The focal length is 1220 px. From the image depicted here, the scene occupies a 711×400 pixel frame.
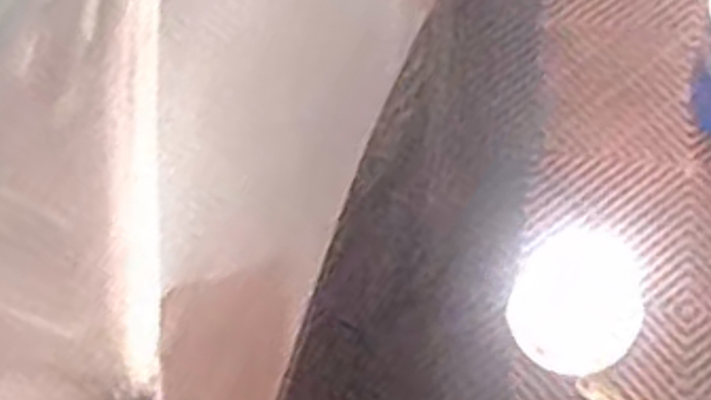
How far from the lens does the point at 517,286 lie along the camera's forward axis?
1468 millimetres

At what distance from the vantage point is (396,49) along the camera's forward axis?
0.86 metres

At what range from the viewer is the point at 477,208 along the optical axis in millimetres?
1488

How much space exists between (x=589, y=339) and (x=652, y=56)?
397 millimetres

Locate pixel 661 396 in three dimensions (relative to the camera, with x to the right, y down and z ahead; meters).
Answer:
(0.356, 0.229, 1.392)

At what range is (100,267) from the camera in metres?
0.57

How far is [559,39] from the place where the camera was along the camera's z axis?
1595 mm

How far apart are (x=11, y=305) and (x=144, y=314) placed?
78 mm

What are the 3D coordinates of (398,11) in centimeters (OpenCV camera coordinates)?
(3.1, -13.2, 86.1)

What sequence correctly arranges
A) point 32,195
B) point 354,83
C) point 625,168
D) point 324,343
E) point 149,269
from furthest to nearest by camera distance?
point 625,168, point 324,343, point 354,83, point 149,269, point 32,195

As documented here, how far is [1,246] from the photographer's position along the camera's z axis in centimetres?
51.3

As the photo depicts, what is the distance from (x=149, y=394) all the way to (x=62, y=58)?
0.16 meters

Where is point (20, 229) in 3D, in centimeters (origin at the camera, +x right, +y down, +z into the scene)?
(-13.9, 1.3, 52.4)

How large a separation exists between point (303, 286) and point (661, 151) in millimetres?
893

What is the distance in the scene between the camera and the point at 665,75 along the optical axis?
1575mm

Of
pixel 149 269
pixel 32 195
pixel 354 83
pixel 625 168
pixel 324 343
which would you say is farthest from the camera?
pixel 625 168

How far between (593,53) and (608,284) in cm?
32.1

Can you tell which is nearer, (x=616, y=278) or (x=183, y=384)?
(x=183, y=384)

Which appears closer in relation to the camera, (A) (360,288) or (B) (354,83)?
(B) (354,83)

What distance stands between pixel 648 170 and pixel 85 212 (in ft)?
3.57

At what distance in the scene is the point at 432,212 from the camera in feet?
4.83

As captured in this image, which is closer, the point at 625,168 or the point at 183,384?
the point at 183,384

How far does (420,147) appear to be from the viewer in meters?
1.49
